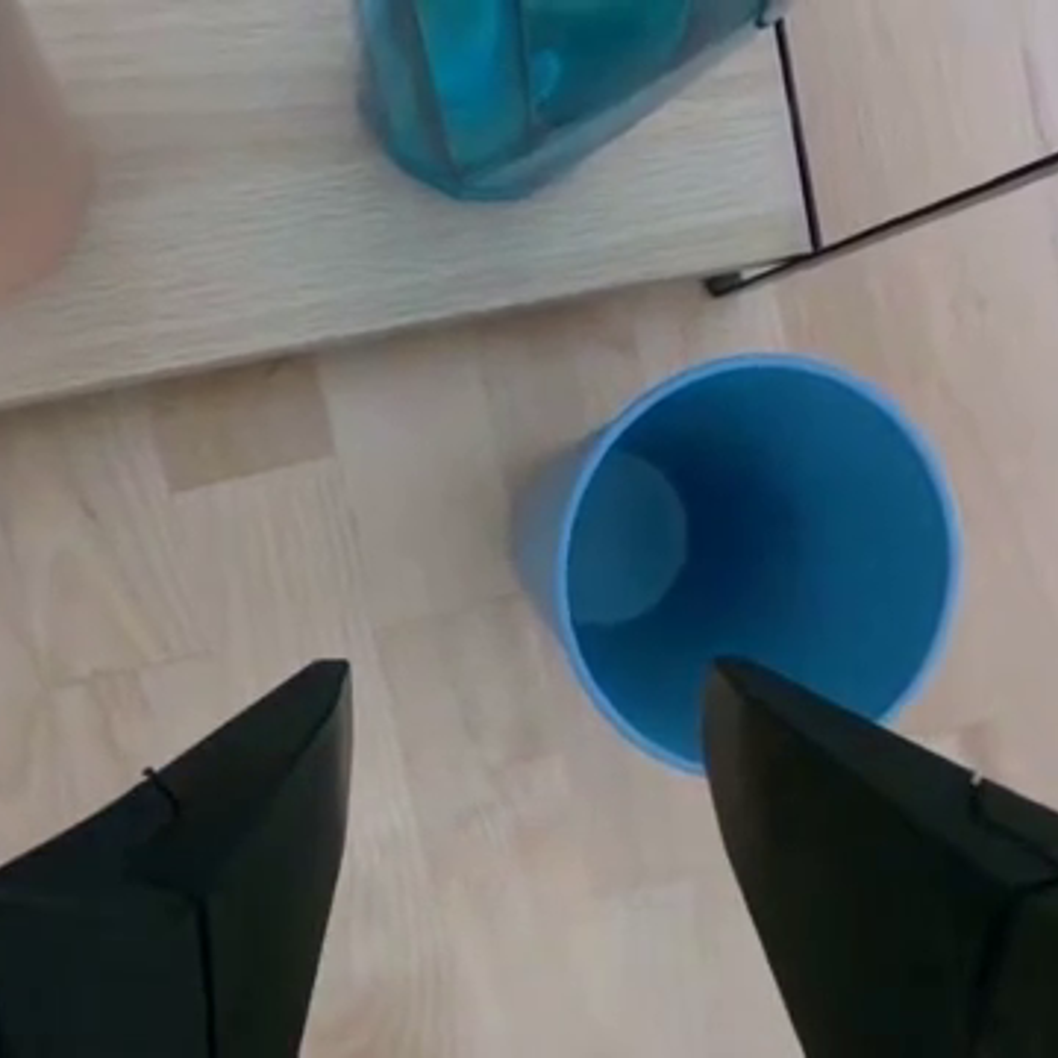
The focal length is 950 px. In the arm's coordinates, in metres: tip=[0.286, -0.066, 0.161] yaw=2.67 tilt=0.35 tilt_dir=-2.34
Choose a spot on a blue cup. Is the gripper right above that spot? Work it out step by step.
Blue cup: at (739, 527)
Going straight down, the gripper lands at: (408, 582)
Offset right in the picture ≈ 0.086 m
Offset up in the picture ≈ 0.017 m
Picture right, in the arm's axes = (cos(yaw), sin(yaw)) = (cos(2.67), sin(2.67)) = (-0.891, 0.454)
Picture up, in the arm's axes = (-sin(yaw), cos(yaw)) = (-0.454, -0.891)
Move = offset right * picture right + offset up * picture up = 0.086 * (-0.891, 0.454) + 0.017 * (-0.454, -0.891) = (-0.084, 0.024) m
Target = tip + move = (0.286, -0.066) + (-0.084, 0.024) = (0.202, -0.042) m
Distance to move = sqrt((-0.084)^2 + 0.024^2) = 0.087 m
Lined up (within 0.02 m)? 0.087 >= 0.02, so no
